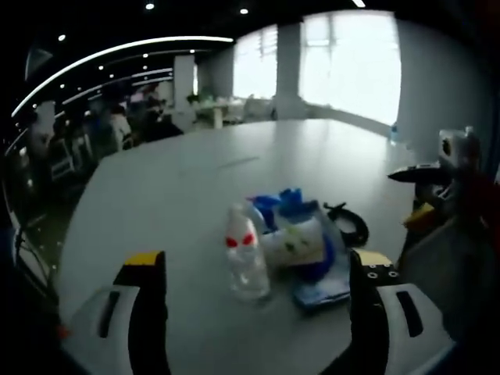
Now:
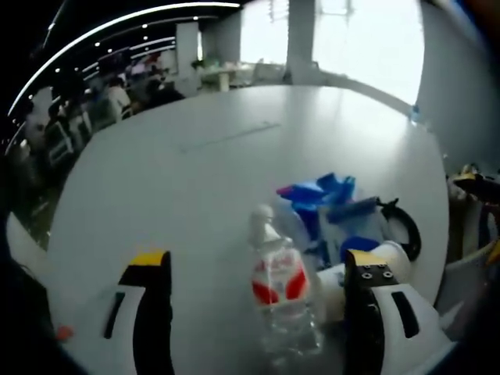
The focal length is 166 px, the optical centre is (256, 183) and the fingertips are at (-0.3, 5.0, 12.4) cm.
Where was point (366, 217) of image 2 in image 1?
[309, 214]
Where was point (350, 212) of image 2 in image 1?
[296, 210]
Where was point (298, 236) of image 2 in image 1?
[260, 226]
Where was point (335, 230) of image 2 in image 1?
[285, 222]
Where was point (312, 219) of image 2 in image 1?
[269, 215]
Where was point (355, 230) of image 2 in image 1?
[300, 222]
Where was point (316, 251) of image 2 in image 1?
[269, 232]
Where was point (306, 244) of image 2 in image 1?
[264, 230]
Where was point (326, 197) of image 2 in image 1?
[282, 202]
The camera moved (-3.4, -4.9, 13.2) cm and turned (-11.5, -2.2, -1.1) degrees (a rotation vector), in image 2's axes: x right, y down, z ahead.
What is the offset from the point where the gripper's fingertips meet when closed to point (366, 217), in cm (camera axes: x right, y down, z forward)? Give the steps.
In image 1: (309, 214)
Lens distortion: too large to triangulate
Depth by eye ≈ 19.6 cm
Right of the camera ≈ 15.5 cm
Down from the camera ≈ 4.9 cm
From the fingertips = (right, down, depth) − fingertips = (15.5, 4.9, 19.6) − (-0.3, 5.0, 12.4) = (15.8, -0.1, 7.2) cm
Would the fingertips close on that exact spot? no
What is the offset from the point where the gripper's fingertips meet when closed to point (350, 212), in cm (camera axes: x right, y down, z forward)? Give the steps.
In image 1: (296, 210)
Lens distortion: too large to triangulate
Depth by eye ≈ 19.9 cm
Right of the camera ≈ 12.8 cm
Down from the camera ≈ 3.9 cm
From the fingertips = (right, down, depth) − fingertips = (12.8, 3.9, 19.9) − (-0.3, 5.0, 12.4) = (13.1, -1.1, 7.5) cm
Would the fingertips close on that exact spot? no
